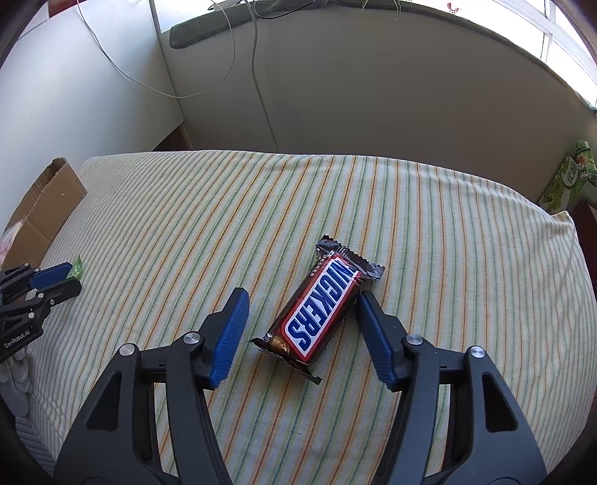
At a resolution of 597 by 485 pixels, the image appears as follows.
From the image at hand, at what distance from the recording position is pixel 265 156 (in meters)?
0.203

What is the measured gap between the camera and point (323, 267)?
11.5 centimetres

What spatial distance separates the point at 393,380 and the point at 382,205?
122 mm

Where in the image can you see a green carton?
(567, 178)

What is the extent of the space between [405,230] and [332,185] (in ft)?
0.210

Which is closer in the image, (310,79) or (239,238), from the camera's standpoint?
(239,238)

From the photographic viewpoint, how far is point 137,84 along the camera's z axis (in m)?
0.376

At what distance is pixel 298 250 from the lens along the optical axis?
0.470 ft

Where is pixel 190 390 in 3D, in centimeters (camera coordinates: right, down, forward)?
(-3.2, 4.5, 5.0)

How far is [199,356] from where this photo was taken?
0.069m

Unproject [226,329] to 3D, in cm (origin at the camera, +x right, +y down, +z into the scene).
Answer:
(-2.9, 3.7, 8.3)

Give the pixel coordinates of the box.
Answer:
[49, 201]

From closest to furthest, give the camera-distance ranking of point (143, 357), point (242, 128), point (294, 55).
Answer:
point (143, 357)
point (294, 55)
point (242, 128)

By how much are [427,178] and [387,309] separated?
118 mm

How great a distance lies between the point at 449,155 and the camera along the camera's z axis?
45.0 cm

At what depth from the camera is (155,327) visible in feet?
0.388

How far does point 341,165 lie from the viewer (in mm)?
185

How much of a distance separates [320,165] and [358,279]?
0.368 feet

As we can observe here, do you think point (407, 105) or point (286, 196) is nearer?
point (286, 196)
